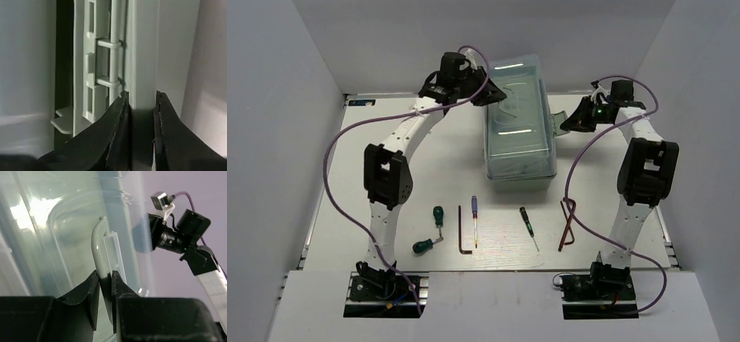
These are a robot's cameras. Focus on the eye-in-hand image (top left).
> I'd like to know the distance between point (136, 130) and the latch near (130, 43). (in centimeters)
3.7 centimetres.
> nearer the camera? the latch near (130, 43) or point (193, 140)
Point (193, 140).
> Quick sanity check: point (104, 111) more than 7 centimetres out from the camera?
Yes.
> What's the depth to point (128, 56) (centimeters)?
14.2 centimetres.
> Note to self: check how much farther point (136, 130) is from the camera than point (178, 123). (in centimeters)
3.2 centimetres.
